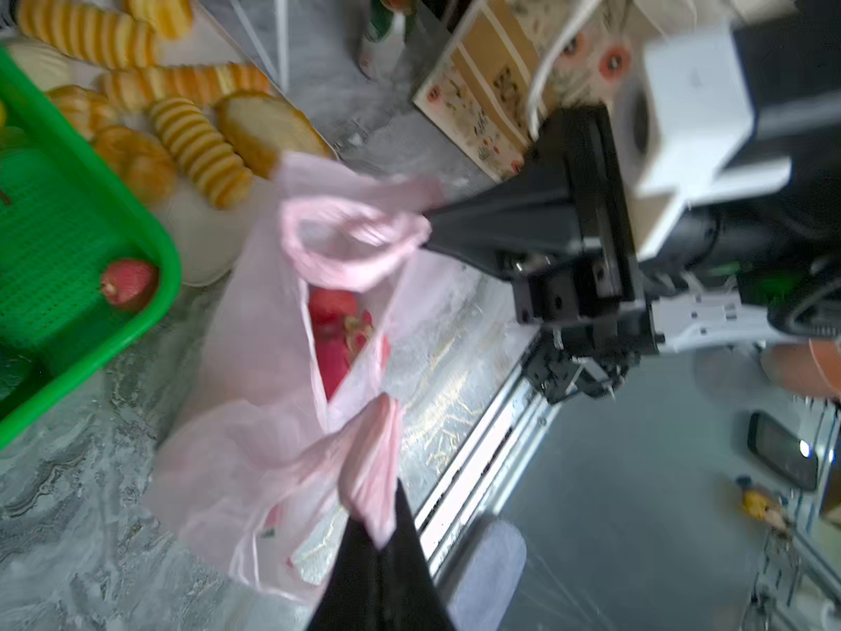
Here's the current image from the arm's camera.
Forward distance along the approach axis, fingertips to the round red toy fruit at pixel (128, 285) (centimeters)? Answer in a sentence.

To be level with the round red toy fruit at pixel (128, 285), the gripper must still advance 27.3 cm.

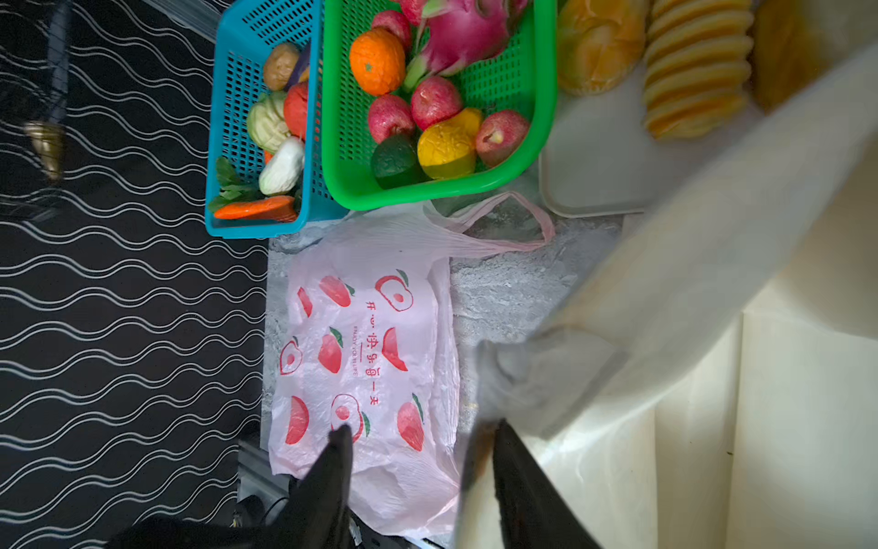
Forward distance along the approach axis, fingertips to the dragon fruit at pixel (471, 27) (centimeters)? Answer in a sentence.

To be level with the dragon fruit at pixel (471, 27), the gripper must still advance 30.2 cm.

